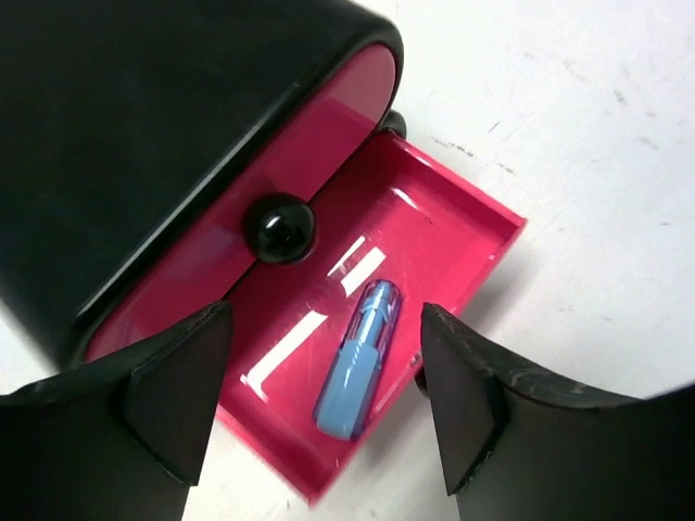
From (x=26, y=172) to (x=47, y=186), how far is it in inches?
0.54

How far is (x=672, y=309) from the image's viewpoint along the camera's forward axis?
10.77 inches

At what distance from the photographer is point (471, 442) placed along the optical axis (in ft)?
0.29

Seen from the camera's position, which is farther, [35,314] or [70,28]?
[70,28]

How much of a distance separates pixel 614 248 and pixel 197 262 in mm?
276

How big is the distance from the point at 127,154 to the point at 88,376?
0.10 meters

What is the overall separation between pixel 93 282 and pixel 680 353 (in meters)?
0.33

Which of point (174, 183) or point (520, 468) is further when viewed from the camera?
point (174, 183)

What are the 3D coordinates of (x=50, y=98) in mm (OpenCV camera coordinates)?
(-118, -68, 173)

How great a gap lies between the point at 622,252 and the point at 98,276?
0.31 metres

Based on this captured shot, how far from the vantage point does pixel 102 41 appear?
0.18 meters

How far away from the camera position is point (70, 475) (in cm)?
6.3

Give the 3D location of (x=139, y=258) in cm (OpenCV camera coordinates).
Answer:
(-6.7, -0.2, 14.3)

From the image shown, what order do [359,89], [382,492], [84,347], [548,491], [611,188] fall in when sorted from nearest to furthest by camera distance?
[548,491], [84,347], [359,89], [382,492], [611,188]

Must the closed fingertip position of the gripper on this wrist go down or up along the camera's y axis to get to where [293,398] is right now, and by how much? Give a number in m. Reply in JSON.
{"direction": "down", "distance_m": 0.054}

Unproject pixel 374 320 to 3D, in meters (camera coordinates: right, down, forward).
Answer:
(0.018, 0.029, 0.222)

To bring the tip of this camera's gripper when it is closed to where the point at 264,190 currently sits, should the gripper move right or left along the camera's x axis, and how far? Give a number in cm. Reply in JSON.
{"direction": "left", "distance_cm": 2.4}

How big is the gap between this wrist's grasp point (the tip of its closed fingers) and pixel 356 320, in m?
0.08

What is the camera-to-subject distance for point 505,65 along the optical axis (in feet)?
1.15

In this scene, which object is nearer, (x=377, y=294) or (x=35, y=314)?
(x=35, y=314)

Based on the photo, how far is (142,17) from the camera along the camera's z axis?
176 mm

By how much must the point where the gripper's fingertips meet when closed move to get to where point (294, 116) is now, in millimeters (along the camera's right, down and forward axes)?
(-11, -70, 3)

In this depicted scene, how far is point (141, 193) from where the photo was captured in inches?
5.85

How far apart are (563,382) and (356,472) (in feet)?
0.76

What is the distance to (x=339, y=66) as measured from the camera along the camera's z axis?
0.505 ft

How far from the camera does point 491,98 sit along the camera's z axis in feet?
1.12

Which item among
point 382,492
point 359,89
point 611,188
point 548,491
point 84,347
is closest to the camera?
point 548,491
